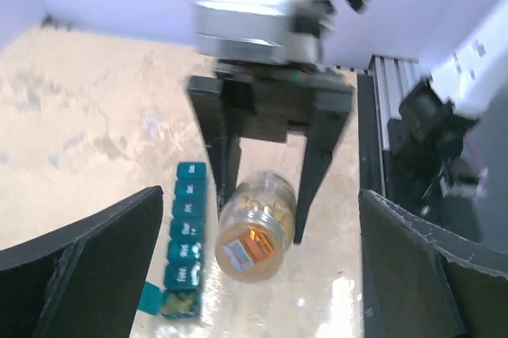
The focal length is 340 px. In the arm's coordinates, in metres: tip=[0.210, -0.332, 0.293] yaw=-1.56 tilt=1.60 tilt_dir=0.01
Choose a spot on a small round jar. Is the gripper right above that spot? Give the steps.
Small round jar: at (257, 216)
Where the gripper would land: (260, 248)
Offset right in the picture ≈ -0.002 m
Offset up in the picture ≈ 0.018 m
Picture right, in the arm's axes = (cos(yaw), sin(yaw)) = (cos(-1.56), sin(-1.56)) = (0.011, -1.000)
Picture up, in the arm's axes = (-sin(yaw), cos(yaw)) = (1.000, 0.011)
Move = offset right * picture right + offset up * picture up = -0.002 * (0.011, -1.000) + 0.018 * (1.000, 0.011) = (0.018, 0.002) m
New position = tip + move = (0.210, -0.332) + (0.018, 0.002) = (0.228, -0.330) m
Distance to move = sqrt(0.018^2 + 0.002^2) = 0.018 m
Lined up (within 0.02 m)? 0.018 < 0.02, so yes
